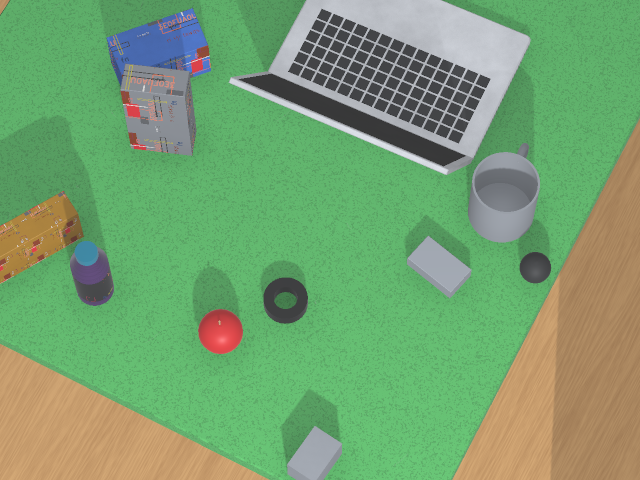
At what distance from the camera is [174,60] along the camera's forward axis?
3.12 meters

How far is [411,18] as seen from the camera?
321.0cm

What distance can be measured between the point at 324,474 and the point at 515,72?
0.65 meters

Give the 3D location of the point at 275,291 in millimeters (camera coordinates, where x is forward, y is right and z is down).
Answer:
(3039, -60, 70)

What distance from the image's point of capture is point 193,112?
3.09 m

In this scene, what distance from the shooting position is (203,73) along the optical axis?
125.51 inches

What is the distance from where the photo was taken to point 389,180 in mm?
3124

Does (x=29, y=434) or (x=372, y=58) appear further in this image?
(x=29, y=434)

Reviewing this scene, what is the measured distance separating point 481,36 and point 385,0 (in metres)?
0.15

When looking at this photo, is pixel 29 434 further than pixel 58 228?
Yes

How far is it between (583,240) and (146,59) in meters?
1.07

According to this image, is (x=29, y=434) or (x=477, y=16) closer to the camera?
(x=477, y=16)

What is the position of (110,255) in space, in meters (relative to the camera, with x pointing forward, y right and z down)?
(3.081, -0.287, 0.021)

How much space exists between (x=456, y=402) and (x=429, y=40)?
538 mm

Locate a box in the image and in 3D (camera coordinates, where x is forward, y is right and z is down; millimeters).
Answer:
(162,45), at (3119, -218, -269)

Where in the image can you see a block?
(315,456)

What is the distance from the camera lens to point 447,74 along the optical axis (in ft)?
10.41

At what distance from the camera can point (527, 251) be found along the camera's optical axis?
308.2 centimetres

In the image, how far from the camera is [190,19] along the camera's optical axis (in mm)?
3135
